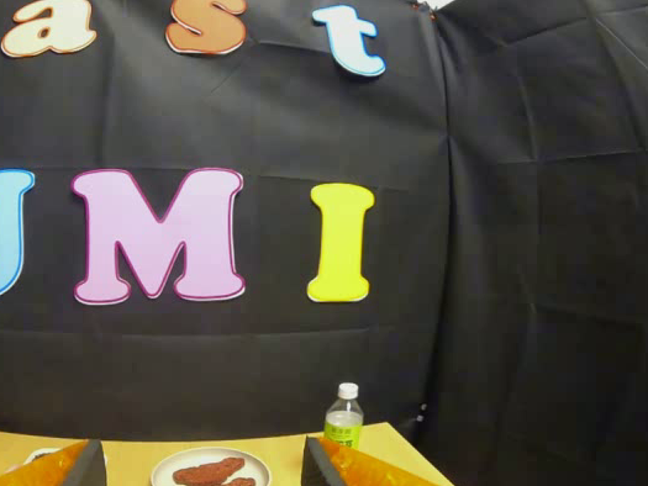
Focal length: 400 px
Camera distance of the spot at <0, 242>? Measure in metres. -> around 0.61 m
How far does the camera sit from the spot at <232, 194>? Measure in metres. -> around 0.82 m
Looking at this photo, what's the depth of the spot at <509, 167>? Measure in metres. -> around 0.94 m
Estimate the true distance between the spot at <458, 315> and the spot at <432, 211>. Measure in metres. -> around 0.32 m
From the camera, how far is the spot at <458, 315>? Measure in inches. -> around 41 in
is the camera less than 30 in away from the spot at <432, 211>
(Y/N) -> N
